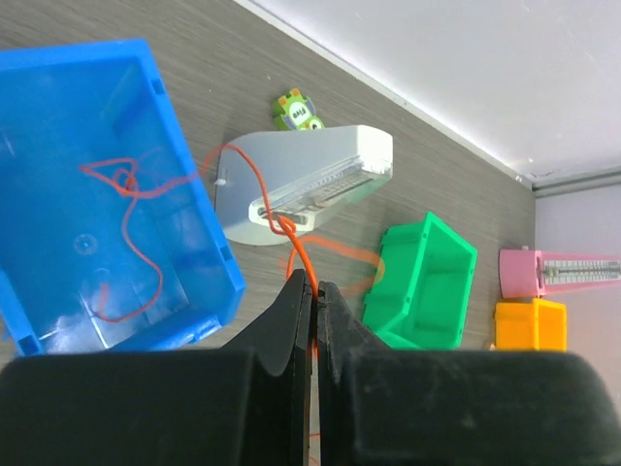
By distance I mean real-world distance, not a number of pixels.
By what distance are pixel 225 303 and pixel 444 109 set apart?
524 millimetres

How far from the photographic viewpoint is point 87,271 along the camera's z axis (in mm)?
371

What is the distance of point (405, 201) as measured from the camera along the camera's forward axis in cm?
64.0

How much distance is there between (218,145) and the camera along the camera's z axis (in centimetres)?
46.3

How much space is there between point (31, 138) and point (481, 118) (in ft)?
2.13

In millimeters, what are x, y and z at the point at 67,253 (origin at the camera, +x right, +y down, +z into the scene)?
(-208, 18, 363)

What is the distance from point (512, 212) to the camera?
83.7cm

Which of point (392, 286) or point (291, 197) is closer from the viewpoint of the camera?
point (291, 197)

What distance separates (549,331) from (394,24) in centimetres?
60.7

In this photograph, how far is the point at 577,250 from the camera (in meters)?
0.86

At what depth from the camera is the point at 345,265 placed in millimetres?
554

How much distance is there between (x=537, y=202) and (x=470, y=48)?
1.612ft

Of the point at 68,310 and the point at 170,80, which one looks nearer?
the point at 68,310

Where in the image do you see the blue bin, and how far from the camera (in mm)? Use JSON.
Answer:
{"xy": [9, 116], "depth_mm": 326}

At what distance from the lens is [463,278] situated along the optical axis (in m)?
0.59

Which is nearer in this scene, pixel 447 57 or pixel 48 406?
pixel 48 406

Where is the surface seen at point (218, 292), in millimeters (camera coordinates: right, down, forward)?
(-78, 51, 359)

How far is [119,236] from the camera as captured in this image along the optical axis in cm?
39.0
